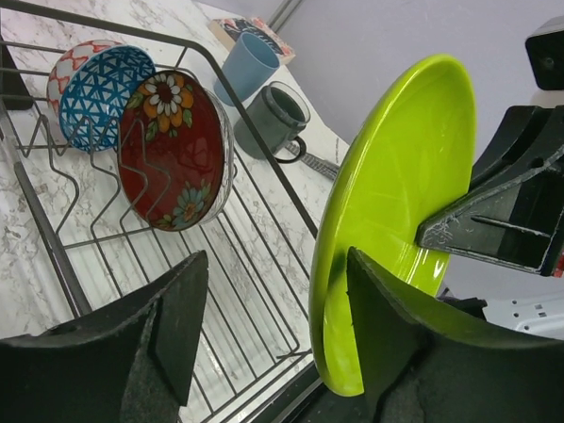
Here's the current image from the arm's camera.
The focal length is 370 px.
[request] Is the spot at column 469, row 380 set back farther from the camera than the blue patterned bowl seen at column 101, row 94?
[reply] No
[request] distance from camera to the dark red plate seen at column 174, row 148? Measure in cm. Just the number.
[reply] 37.5
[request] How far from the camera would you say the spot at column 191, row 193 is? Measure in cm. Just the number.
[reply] 36.8
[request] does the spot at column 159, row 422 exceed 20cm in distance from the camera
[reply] No
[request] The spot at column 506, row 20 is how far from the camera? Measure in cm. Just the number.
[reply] 66.5
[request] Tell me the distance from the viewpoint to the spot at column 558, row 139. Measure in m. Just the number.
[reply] 0.206
